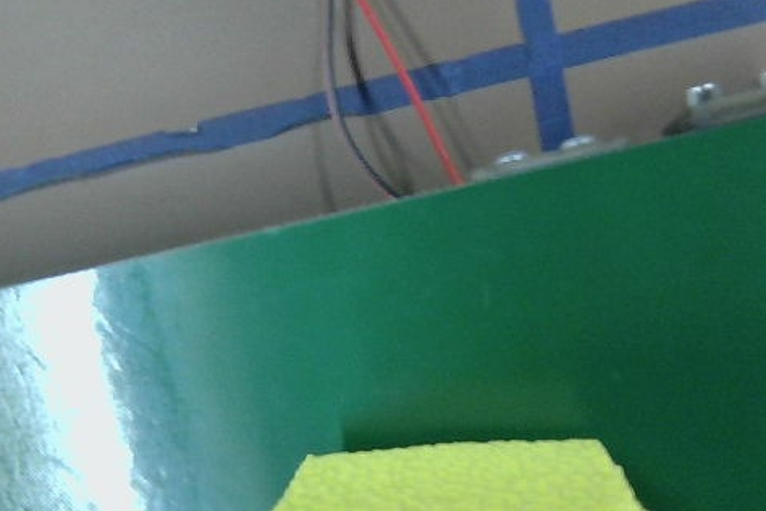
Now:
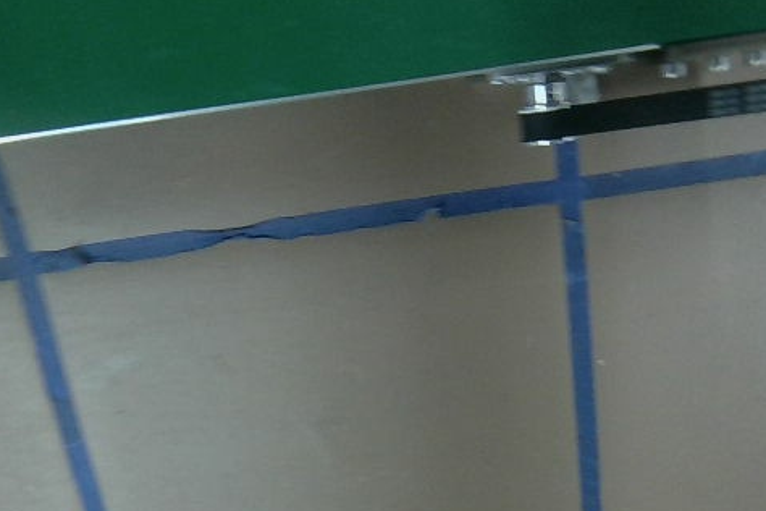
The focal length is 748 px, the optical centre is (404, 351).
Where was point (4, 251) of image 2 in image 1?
out of view
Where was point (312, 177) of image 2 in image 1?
out of view
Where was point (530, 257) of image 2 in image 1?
out of view
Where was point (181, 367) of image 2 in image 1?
out of view
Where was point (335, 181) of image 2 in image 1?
out of view
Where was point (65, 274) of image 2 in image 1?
out of view
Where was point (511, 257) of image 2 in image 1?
out of view
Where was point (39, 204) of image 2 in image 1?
out of view
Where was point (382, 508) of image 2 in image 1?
out of view
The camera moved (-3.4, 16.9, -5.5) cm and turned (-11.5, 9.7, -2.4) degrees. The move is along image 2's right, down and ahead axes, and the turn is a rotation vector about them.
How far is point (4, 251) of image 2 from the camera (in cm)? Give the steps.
Same point in image 1: out of view, so can't triangulate
Depth by eye ≈ 32.2 cm
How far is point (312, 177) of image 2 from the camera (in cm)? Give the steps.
Same point in image 1: out of view, so can't triangulate
Depth by eye ≈ 31.9 cm
